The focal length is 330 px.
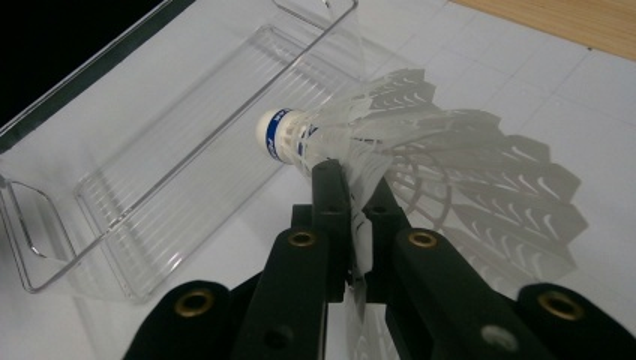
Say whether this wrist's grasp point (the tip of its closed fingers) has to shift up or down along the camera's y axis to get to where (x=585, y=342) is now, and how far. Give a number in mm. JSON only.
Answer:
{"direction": "down", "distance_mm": 19}

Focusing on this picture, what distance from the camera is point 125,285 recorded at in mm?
247

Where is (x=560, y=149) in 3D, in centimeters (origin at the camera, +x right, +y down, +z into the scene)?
(15.8, -2.0, 21.1)

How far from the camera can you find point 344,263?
0.273 feet

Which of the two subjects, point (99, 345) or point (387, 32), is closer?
point (99, 345)

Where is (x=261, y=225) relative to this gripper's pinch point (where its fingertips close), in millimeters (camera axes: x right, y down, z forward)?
(-50, 27, 129)

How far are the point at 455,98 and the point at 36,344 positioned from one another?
36.9cm

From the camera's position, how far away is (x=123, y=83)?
0.370 m

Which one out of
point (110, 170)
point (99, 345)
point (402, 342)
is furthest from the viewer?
point (110, 170)

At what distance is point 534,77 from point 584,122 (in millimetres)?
48

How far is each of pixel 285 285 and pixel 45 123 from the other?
448mm

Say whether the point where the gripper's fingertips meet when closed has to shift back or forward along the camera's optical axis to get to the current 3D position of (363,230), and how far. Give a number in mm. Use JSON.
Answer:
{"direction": "back", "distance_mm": 30}

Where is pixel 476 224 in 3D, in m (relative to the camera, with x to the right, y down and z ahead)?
(0.080, 0.022, 0.163)

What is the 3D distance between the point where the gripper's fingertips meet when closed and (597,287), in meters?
0.162

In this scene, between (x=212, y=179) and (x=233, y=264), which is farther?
(x=212, y=179)

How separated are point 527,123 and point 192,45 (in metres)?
0.341

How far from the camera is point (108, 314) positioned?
0.241 meters

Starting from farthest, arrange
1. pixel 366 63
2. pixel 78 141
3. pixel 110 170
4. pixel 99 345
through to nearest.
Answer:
1. pixel 78 141
2. pixel 110 170
3. pixel 366 63
4. pixel 99 345

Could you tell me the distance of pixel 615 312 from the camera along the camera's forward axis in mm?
167

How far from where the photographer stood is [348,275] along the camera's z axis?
0.280ft

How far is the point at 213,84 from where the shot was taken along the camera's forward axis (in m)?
0.327

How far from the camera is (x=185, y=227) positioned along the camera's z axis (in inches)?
10.15

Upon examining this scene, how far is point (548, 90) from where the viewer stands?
0.233 m

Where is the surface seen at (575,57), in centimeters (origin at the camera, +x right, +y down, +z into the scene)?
(19.1, -9.0, 23.9)

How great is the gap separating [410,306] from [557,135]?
211mm

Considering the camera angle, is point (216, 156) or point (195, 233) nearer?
point (195, 233)

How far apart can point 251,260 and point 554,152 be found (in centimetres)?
21.6
